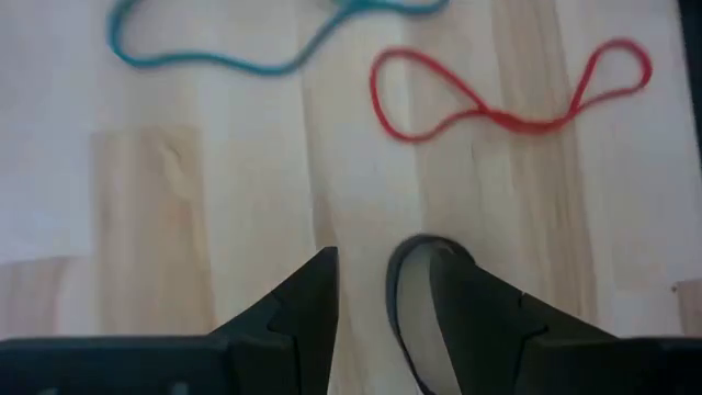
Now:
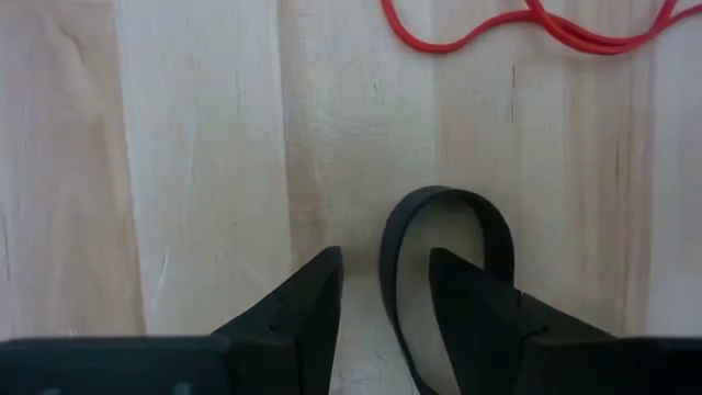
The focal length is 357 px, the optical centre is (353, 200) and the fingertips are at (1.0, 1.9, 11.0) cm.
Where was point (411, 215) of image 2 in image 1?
[405, 256]
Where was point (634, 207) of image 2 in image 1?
[577, 243]
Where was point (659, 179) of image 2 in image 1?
[593, 221]
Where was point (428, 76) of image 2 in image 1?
[411, 158]
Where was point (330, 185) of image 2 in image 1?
[346, 238]
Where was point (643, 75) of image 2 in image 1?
[569, 145]
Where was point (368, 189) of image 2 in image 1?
[373, 239]
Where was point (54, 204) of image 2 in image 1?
[157, 268]
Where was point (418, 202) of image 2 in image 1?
[411, 244]
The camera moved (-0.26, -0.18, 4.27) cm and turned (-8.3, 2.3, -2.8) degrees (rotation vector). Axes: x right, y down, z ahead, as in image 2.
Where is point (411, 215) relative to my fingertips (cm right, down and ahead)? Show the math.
Match in image 1: (405, 256)
Lens distortion: small
Without the rotation = (405, 256) rotated by (8.3, -2.3, 2.8) degrees = (388, 206)
Shift in x = 388 - 411 = -23 px
Pixels from centre = 388 - 353 = 35 px
Depth = (focal length · move right - pixels from centre · move ahead) / shift = (357 · (-0.26) - 35 · 4.27) / (-23) = (-92.82 - 149.45) / (-23) = -242.27 / (-23) = 10.5 cm
Right of the camera = (x - centre x) · depth / focal length = (411 - 353) · 10.5 / 357 = 1.7 cm
Down from the camera = (y - centre y) · depth / focal length = (215 - 200) · 10.5 / 357 = 0.4 cm
From the fingertips = (right, down, depth) - fingertips = (1.7, 0.4, 10.5) - (1.0, 1.9, 11.0) = (0.7, -1.5, -0.5) cm
Would closing now pinch that exact spot? maybe
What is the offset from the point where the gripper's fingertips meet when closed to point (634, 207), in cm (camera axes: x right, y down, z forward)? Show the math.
Match in image 1: (577, 243)
Lens distortion: small
Without the rotation = (577, 243) rotated by (8.3, -2.3, 2.8) degrees = (555, 201)
Shift in x = 555 - 634 = -79 px
Pixels from centre = 555 - 353 = 202 px
Depth = (focal length · move right - pixels from centre · move ahead) / shift = (357 · (-0.26) - 202 · 4.27) / (-79) = (-92.82 - 862.54) / (-79) = -955.36 / (-79) = 12.1 cm
Right of the camera ≈ 9.7 cm
Down from the camera ≈ 0.2 cm
From the fingertips = (right, down, depth) - fingertips = (9.7, 0.2, 12.1) - (1.0, 1.9, 11.0) = (8.7, -1.7, 1.1) cm
Would closing now pinch that exact spot? no
